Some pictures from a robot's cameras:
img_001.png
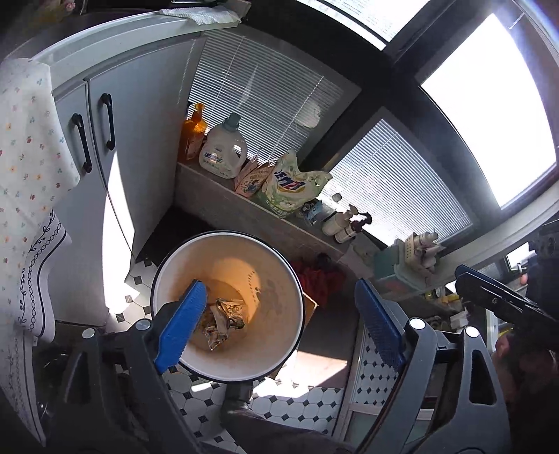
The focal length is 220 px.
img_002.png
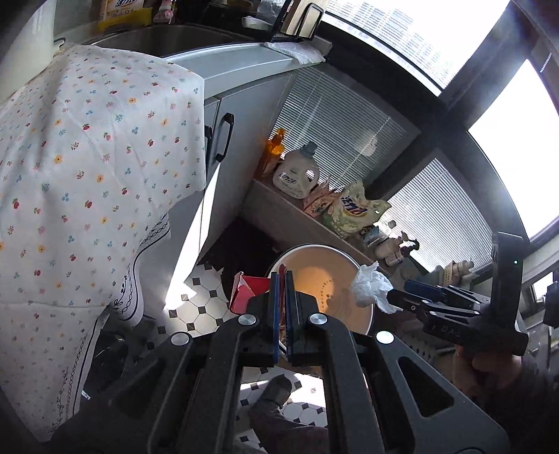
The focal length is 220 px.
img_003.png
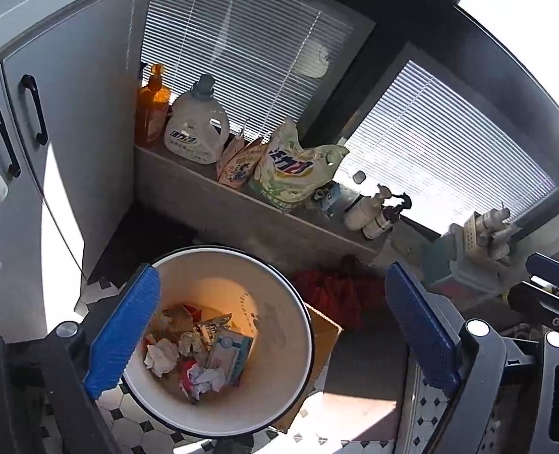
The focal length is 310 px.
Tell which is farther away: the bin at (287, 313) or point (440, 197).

point (440, 197)

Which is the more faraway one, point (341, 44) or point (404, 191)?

point (404, 191)

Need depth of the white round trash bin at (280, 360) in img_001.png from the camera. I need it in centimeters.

27.9

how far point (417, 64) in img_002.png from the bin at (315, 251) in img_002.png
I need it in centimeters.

65.9

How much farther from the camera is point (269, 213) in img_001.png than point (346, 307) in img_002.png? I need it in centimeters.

35.2

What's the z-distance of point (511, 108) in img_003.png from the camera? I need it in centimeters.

54.3

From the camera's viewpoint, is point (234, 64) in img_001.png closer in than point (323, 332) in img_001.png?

Yes.

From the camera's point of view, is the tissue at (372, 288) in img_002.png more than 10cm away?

Yes.

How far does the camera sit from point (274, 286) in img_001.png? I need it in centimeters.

40.0

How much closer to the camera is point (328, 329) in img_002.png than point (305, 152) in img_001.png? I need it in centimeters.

65.4

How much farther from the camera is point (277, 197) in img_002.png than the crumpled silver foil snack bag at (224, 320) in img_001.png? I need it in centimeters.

43.4

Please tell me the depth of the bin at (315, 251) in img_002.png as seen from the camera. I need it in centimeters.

44.6

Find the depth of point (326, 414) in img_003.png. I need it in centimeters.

98.6

